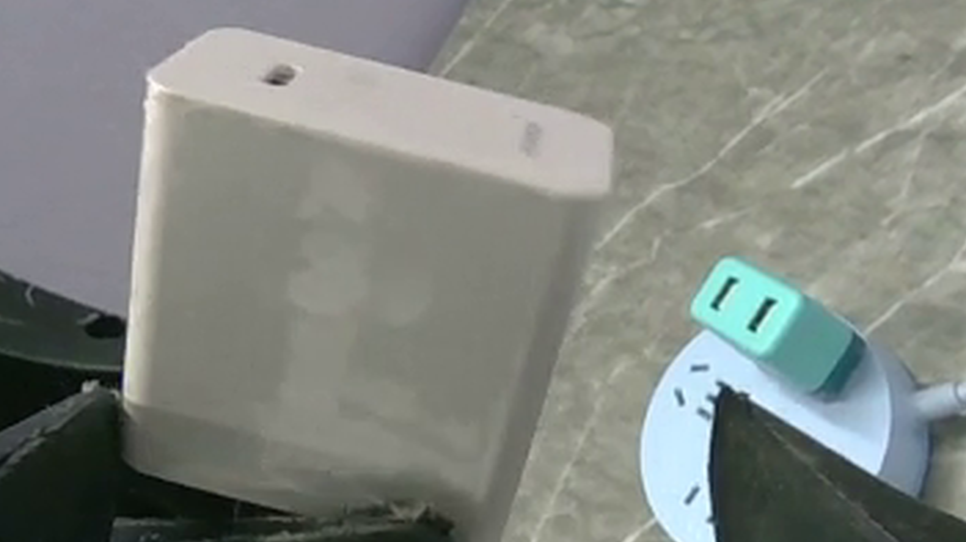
Q1. how far to the round pale blue socket from the fingertips
A) 255 millimeters B) 145 millimeters C) 47 millimeters D) 82 millimeters
A1. A) 255 millimeters

Q2. Left/right offset of the teal adapter with respect to the end effector?
A) left 109 millimeters B) right 109 millimeters
A2. B) right 109 millimeters

Q3. After going 60 millimeters forward, am I still short of the teal adapter?
A) Yes B) No
A3. A) Yes

